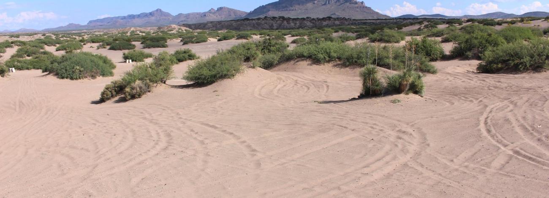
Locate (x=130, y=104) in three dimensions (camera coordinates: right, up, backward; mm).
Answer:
(-5004, -198, -13625)

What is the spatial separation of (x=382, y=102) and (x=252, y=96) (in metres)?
4.73

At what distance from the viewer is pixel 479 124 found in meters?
7.79

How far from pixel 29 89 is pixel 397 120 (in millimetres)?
16886

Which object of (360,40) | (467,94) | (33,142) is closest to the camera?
(33,142)

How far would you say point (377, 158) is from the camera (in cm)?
616

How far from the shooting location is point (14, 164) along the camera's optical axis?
7.18 metres

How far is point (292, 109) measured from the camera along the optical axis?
1070cm

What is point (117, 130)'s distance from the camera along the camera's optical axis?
31.6ft

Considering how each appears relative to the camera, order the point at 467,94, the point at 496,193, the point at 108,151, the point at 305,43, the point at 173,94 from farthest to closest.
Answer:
the point at 305,43 > the point at 173,94 > the point at 467,94 > the point at 108,151 > the point at 496,193

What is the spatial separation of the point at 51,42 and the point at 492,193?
183ft

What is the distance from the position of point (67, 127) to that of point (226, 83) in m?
6.01

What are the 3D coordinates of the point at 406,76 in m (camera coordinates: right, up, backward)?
(3.49, 0.59, -10.40)

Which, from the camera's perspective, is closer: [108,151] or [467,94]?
[108,151]

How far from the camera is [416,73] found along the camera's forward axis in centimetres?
1074

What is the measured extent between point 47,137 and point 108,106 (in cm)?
429

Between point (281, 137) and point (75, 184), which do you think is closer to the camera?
point (75, 184)

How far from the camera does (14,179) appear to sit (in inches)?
247

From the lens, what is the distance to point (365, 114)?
914 cm

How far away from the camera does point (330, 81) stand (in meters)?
16.7

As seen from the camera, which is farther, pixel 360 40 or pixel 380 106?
pixel 360 40

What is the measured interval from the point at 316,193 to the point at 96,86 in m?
16.9

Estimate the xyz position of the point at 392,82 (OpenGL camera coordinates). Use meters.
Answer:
(3.25, 0.46, -10.76)
